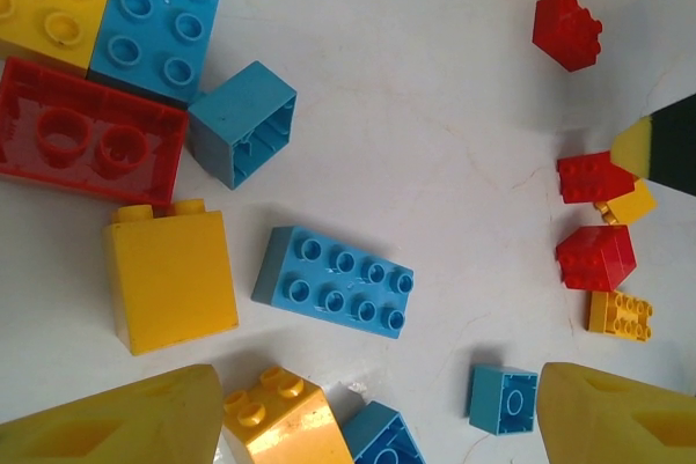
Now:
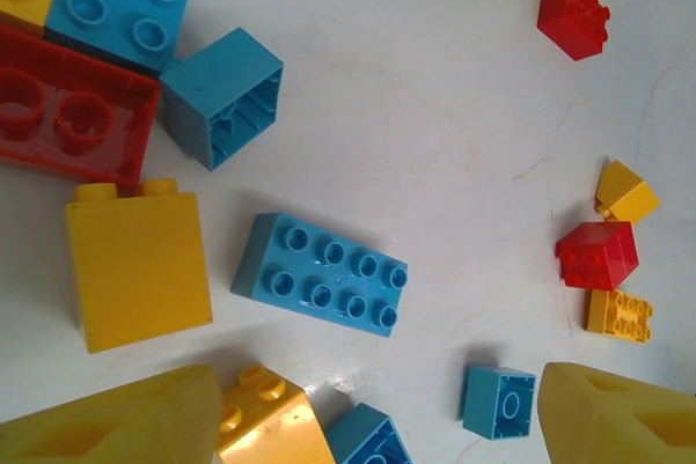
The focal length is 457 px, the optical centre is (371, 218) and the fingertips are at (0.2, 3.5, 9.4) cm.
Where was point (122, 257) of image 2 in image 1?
[159, 270]
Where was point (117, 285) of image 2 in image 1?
[155, 295]
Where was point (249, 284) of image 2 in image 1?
[269, 291]
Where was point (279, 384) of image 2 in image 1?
[298, 383]
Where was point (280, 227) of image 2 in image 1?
[296, 239]
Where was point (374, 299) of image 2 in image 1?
[383, 303]
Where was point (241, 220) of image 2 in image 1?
[260, 232]
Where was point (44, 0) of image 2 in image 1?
[88, 46]
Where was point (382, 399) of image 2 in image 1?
[392, 397]
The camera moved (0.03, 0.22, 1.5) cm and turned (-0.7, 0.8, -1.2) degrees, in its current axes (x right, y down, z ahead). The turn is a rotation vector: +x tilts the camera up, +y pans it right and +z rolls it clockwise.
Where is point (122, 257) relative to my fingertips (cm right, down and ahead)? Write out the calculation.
Match in image 1: (159, 270)
Lens distortion: small
With the camera's turn undone = (159, 270) rotated by (0.7, -0.8, 1.2) degrees = (150, 260)
Disparity in x = 150 - 122 = 28 px
Pixels from centre = 150 - 371 = -221 px
Depth = (focal length · move right - pixels from centre · move ahead) / disparity = (457 · 0.03 - (-221) · 1.5) / 28 = (13.71 - (-331.5)) / 28 = 345.21 / 28 = 12.3 cm
Right of the camera = (x - centre x) · depth / focal length = (122 - 371) · 12.3 / 457 = -6.7 cm
Down from the camera = (y - centre y) · depth / focal length = (257 - 218) · 12.3 / 457 = 1.0 cm
From the fingertips = (right, down, depth) - fingertips = (-6.7, 1.0, 12.3) - (0.2, 3.5, 9.4) = (-6.9, -2.5, 2.9) cm
Between the fingers? no
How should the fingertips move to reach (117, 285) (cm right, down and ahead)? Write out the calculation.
Match in image 1: (155, 295)
Lens distortion: small
With the camera's turn undone = (155, 295) rotated by (0.7, -0.8, 1.2) degrees = (146, 285)
Disparity in x = 146 - 117 = 29 px
Pixels from centre = 146 - 371 = -225 px
Depth = (focal length · move right - pixels from centre · move ahead) / disparity = (457 · 0.03 - (-225) · 1.5) / 29 = (13.71 - (-337.5)) / 29 = 351.21 / 29 = 12.1 cm
Right of the camera = (x - centre x) · depth / focal length = (117 - 371) · 12.1 / 457 = -6.7 cm
Down from the camera = (y - centre y) · depth / focal length = (285 - 218) · 12.1 / 457 = 1.8 cm
From the fingertips = (right, down, depth) - fingertips = (-6.7, 1.8, 12.1) - (0.2, 3.5, 9.4) = (-6.9, -1.7, 2.7) cm
Between the fingers? no
